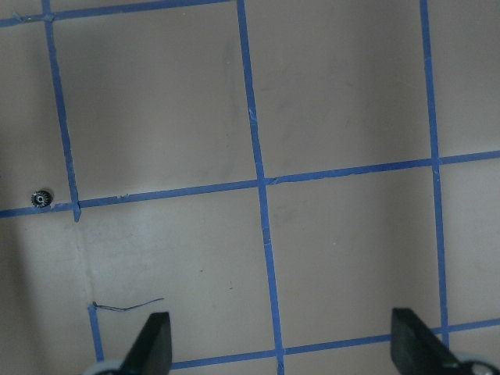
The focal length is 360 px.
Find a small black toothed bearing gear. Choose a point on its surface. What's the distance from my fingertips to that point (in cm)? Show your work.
Where the fingertips would meet: pixel (278, 318), depth ~ 16.0 cm
Small black toothed bearing gear: pixel (41, 198), depth ~ 47.2 cm
Forward = object depth - fingertip depth = 47.2 - 16.0 = 31.2 cm
Right of the fingertips ~ -28.6 cm
Down from the fingertips ~ -4.3 cm
Distance = sqrt(forward**2 + right**2 + down**2) = sqrt(31.2**2 + (-28.6)**2 + (-4.3)**2) = 42.5 cm
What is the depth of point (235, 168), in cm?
48.2
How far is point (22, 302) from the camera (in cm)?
48.8
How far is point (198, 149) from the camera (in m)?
0.478
